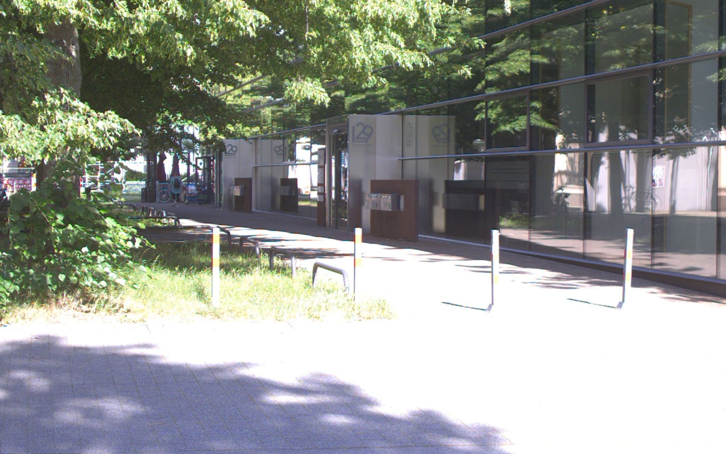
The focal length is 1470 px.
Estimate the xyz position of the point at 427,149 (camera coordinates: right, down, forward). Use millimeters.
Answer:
(1474, -1747, 33456)

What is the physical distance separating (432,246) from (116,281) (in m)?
13.6

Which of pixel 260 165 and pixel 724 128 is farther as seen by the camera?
pixel 260 165

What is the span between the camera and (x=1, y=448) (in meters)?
8.94

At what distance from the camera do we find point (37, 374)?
11.5m

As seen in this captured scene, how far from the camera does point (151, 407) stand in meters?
10.4

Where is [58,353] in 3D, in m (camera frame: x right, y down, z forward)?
(-2.66, 1.10, 12.79)

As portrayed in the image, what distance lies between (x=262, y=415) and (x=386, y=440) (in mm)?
1126

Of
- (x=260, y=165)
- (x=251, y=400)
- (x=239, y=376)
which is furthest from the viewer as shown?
(x=260, y=165)

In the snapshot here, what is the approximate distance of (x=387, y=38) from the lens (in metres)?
16.8

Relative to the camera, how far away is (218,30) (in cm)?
1313

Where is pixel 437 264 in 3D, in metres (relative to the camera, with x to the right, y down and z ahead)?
(1.19, 0.59, 23.43)

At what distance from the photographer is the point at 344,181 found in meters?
35.5

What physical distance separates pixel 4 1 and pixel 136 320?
4012mm

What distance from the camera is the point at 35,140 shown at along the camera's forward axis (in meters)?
13.0

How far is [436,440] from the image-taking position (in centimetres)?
953

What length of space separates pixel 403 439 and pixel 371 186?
24.1 meters

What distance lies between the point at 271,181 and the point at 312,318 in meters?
40.5

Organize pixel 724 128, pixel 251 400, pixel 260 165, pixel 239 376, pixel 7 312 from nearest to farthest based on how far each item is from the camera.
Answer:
1. pixel 251 400
2. pixel 239 376
3. pixel 7 312
4. pixel 724 128
5. pixel 260 165

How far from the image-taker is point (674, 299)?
1786cm

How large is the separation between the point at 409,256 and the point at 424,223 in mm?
4037

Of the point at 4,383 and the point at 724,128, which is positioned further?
the point at 724,128

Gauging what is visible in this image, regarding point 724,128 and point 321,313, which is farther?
point 724,128
